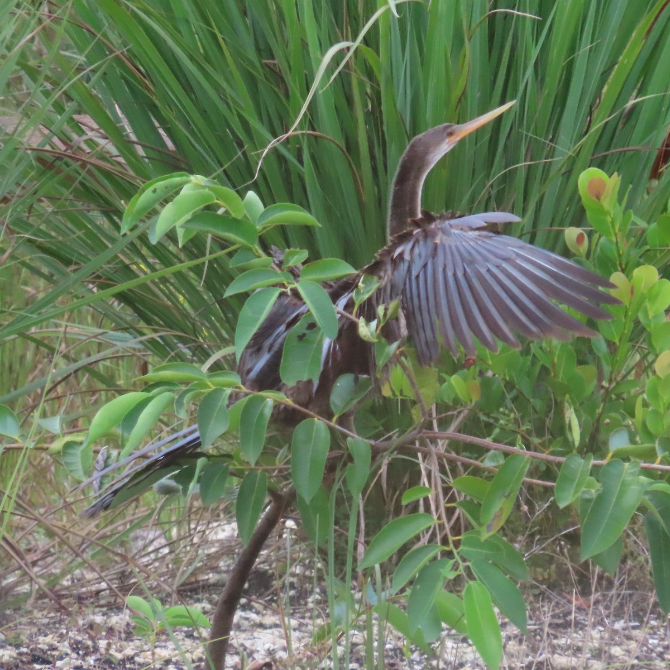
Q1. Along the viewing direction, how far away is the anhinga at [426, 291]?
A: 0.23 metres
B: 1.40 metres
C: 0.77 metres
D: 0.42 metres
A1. B

